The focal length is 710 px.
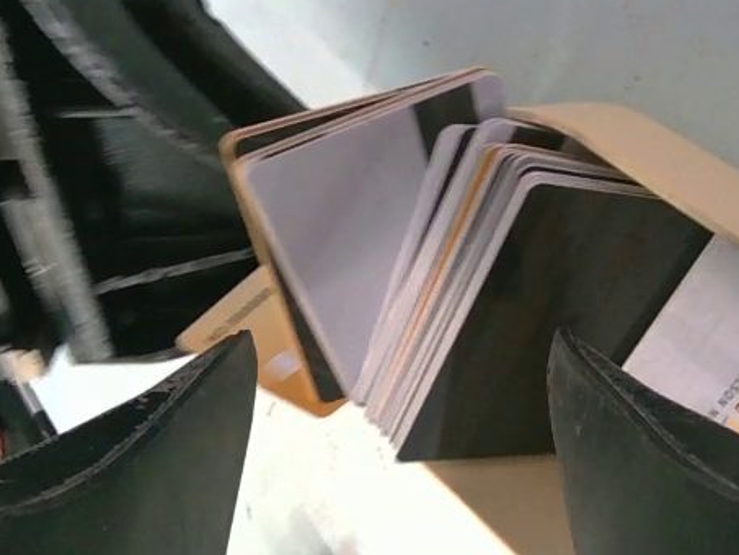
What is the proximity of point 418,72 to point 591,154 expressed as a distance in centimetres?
8.5

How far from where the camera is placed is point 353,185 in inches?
5.53

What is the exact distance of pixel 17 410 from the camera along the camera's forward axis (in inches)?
21.42

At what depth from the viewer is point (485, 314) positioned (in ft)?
0.488

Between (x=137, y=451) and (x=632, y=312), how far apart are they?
116mm

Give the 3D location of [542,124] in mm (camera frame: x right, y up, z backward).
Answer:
(35, 31, -142)

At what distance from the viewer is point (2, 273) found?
0.146 meters

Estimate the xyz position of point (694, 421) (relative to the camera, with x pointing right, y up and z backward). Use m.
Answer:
(0.045, -0.020, -0.095)

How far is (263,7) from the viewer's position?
0.251m

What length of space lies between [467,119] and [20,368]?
0.357 feet

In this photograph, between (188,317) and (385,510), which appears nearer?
(188,317)

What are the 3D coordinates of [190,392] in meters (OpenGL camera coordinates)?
(-0.027, -0.018, -0.109)

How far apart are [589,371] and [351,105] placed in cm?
6.7

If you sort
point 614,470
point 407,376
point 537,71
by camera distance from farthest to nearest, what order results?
point 537,71 > point 407,376 > point 614,470

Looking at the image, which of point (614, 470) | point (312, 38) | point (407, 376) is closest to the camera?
point (614, 470)

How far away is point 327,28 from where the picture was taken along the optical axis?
23.3cm

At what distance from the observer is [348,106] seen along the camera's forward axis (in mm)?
137

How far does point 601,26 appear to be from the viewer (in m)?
0.169

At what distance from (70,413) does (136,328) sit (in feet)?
1.180

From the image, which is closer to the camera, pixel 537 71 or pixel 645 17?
pixel 645 17

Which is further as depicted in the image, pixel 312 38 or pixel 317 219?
pixel 312 38

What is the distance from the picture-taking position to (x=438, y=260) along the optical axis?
0.148 m

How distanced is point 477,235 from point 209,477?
68 mm
